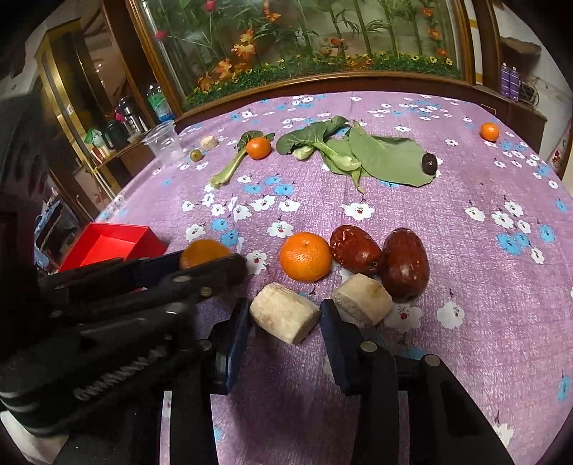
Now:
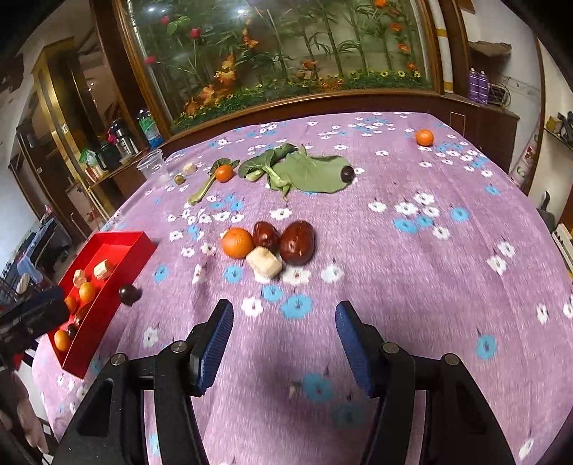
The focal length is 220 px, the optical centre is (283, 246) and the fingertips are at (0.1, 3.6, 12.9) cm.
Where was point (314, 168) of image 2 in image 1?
[383, 150]
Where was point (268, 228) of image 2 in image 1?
[366, 241]
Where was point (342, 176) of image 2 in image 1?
[425, 166]
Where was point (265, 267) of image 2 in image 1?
[375, 313]
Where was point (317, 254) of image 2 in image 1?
[428, 282]
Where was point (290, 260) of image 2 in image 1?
[397, 293]
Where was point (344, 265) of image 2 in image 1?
[462, 300]
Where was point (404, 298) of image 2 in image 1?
[519, 343]
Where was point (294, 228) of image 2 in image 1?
[404, 245]
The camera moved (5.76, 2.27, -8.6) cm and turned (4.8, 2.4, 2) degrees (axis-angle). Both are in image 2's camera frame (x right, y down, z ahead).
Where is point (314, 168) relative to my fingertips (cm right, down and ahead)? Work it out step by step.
In image 1: (383, 150)
Lens distortion: too large to triangulate
Depth by eye ≈ 32.3 cm
Right of the camera ≈ 4.9 cm
Down from the camera ≈ -12.2 cm
Offset = (right, down, depth) - fingertips = (4.9, -12.2, 32.3) - (0.1, 3.6, 12.9) = (4.8, -15.8, 19.4) cm
Would the fingertips close on that exact spot? no
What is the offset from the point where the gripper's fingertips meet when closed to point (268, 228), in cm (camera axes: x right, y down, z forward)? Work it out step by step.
In image 1: (366, 241)
Lens distortion: small
With the camera's turn undone = (366, 241) rotated by (-4.8, -2.4, -2) degrees = (356, 257)
Parallax in x = 356 - 268 = 88 px
Pixels from centre = 356 - 283 = 73 px
Depth = (focal length · move right - pixels from centre · move ahead) / parallax = (220 · 5.76 - 73 · (-8.6)) / 88 = (1267.2 - (-627.8)) / 88 = 1895 / 88 = 21.5 cm
Right of the camera ≈ -1.4 cm
Down from the camera ≈ -1.9 cm
Offset = (right, down, depth) - fingertips = (-1.4, -1.9, 21.5) - (0.1, 3.6, 12.9) = (-1.5, -5.5, 8.6) cm
Would the fingertips close on that exact spot? no
